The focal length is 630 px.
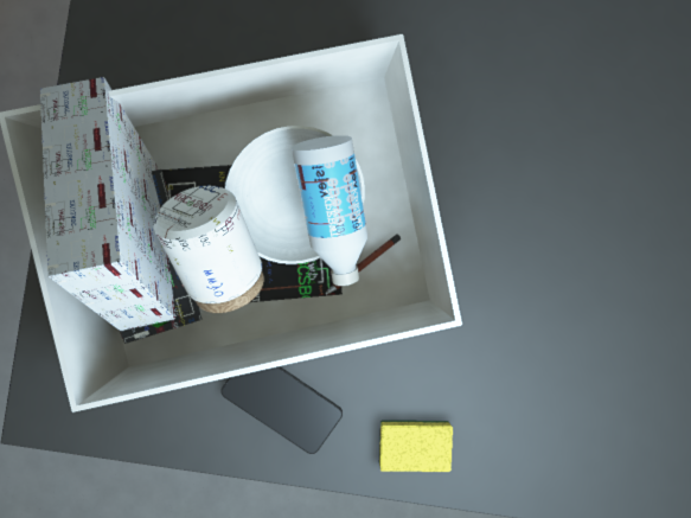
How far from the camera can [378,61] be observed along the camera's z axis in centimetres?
69.9

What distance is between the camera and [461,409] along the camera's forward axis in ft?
2.71

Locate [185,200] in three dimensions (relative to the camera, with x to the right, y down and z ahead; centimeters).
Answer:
(-15.8, -5.7, 63.1)

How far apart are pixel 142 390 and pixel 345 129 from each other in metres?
0.39

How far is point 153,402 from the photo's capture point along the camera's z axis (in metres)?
0.81

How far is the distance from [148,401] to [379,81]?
0.50 metres

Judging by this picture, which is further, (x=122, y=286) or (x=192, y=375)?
(x=192, y=375)

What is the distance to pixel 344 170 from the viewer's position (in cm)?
64.1

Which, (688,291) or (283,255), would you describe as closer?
(283,255)

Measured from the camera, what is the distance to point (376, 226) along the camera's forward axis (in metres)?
0.81

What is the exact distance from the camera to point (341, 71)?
28.18 inches

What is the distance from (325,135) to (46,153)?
0.887 feet

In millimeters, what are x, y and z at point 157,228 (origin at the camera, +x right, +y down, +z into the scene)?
(-179, -29, 611)

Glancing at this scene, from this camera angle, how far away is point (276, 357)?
664mm

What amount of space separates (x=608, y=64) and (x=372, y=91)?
1.017 ft

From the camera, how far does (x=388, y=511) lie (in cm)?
180.8

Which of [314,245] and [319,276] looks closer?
[314,245]
